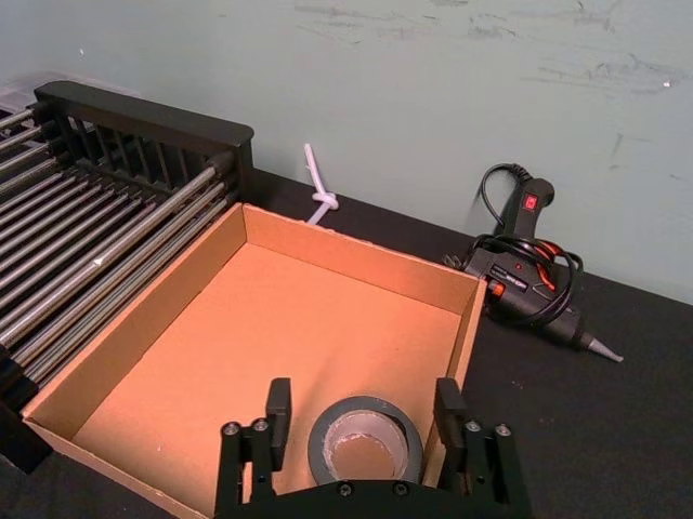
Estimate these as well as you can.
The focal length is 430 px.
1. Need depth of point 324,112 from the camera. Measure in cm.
Its depth is about 38.6 cm.
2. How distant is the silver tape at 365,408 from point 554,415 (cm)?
Just about 12.5 cm.
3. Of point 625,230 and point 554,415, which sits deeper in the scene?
Point 625,230 is deeper.
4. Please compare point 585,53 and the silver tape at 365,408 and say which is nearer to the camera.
The silver tape at 365,408 is closer to the camera.
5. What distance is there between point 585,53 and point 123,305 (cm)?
About 33.7 cm, straight-line.
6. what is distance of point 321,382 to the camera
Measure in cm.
27.2 cm or so.
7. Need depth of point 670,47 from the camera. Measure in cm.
Point 670,47 sits about 25.7 cm away.
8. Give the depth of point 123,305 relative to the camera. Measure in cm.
Somewhere near 26.3 cm.
